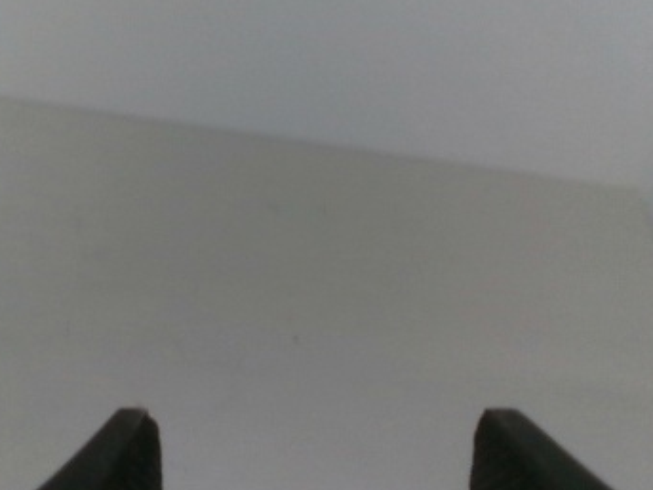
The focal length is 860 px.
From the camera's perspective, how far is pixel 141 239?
0.53 metres

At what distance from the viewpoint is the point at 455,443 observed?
434 mm

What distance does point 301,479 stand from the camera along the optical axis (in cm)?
40.4

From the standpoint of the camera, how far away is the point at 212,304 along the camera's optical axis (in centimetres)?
49.3

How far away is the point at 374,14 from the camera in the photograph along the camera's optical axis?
0.59 metres

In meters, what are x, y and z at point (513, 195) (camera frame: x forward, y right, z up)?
(0.631, 0.134, 0.036)

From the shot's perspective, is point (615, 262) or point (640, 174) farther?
point (640, 174)

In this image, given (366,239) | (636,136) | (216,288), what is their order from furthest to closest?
(636,136) → (366,239) → (216,288)

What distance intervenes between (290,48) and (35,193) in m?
0.20

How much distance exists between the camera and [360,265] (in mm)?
540

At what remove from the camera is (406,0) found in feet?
1.93

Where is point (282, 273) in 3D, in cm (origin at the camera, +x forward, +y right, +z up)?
(52.4, -2.7, -1.7)

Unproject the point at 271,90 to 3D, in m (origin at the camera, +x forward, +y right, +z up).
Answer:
(0.632, -0.041, 0.114)

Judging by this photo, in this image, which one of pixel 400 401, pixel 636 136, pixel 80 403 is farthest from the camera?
pixel 636 136

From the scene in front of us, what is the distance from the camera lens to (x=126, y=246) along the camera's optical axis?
0.52 meters

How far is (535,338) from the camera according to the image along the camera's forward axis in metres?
0.51

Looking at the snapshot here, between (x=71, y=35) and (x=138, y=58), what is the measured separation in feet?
0.17

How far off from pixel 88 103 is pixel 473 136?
0.29 m

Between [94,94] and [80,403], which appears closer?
[80,403]

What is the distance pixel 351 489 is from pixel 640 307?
0.24m

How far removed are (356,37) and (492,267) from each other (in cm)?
18.6

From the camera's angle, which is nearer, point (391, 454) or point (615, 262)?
point (391, 454)

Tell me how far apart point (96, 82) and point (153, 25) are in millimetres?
67
